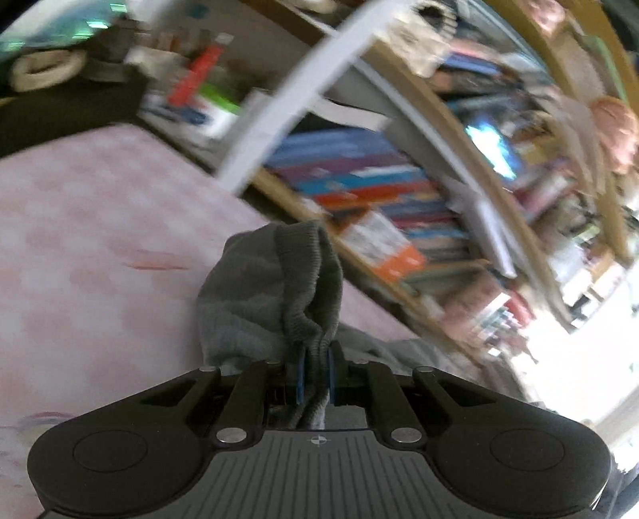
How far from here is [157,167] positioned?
1.130 feet

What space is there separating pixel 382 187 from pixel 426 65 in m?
0.23

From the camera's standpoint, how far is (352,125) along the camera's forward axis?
0.43 metres

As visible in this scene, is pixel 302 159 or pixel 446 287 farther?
pixel 446 287

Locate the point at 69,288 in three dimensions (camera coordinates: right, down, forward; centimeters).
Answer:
(-17.6, 0.8, 15.5)

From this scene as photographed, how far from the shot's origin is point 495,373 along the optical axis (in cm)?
63.3

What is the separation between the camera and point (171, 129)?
430 mm

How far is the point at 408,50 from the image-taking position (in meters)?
0.33

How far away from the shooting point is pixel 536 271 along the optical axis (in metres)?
0.57

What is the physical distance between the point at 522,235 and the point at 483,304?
169 mm

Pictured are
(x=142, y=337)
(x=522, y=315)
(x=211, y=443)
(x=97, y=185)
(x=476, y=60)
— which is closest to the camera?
(x=211, y=443)

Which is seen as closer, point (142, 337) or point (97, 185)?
point (142, 337)

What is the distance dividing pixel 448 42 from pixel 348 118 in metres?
0.23

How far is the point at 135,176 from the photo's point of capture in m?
0.29

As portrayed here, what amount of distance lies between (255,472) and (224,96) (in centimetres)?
60.4

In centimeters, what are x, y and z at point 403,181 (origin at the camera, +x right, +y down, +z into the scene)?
(15.2, -17.4, 51.3)

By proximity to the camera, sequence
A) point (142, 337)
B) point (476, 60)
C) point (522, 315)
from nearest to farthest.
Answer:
point (142, 337)
point (476, 60)
point (522, 315)

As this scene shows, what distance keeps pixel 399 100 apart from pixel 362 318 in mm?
394

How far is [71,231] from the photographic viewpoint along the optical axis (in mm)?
182

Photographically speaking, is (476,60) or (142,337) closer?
(142,337)

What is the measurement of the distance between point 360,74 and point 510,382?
29.03 inches

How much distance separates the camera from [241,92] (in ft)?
1.69

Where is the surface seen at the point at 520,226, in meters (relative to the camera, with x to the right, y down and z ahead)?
(0.387, -0.096, 0.479)
